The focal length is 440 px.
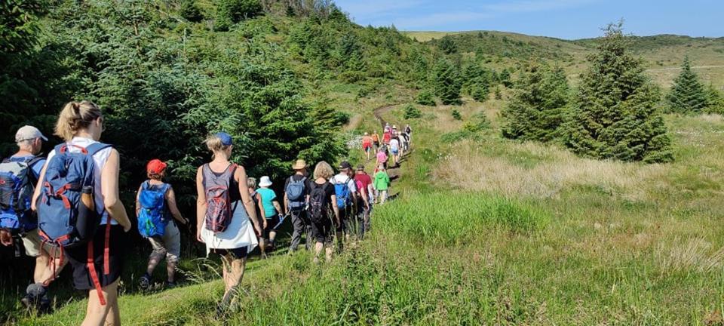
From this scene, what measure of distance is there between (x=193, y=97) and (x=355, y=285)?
6456 millimetres

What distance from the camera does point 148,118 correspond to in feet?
27.1

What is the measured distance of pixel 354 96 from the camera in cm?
4625

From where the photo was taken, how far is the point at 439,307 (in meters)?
3.40

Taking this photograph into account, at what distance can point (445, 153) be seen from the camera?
63.5 ft

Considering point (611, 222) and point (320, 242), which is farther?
point (611, 222)

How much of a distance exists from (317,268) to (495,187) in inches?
384

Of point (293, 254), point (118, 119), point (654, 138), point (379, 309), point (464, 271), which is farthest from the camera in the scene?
point (654, 138)

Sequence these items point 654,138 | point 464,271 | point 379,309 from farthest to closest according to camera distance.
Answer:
1. point 654,138
2. point 464,271
3. point 379,309

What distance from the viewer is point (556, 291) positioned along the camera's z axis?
4727 millimetres

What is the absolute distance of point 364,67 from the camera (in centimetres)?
5875

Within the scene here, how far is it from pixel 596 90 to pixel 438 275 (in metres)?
17.0

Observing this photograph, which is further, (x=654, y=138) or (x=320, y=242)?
(x=654, y=138)

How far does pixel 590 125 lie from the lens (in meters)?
18.1

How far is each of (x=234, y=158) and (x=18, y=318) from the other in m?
5.51

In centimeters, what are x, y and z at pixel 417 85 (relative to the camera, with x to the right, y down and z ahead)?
(711, -991, 5700)

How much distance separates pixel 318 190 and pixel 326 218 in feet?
1.50

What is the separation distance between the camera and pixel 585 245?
22.9 ft

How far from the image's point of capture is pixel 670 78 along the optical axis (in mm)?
68562

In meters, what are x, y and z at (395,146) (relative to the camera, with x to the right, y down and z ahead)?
(1.43, -0.72, 18.91)

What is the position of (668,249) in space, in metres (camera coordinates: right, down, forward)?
(4.28, 1.21, 6.21)

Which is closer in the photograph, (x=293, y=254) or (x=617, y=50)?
(x=293, y=254)

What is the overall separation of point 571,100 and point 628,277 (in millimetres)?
19224
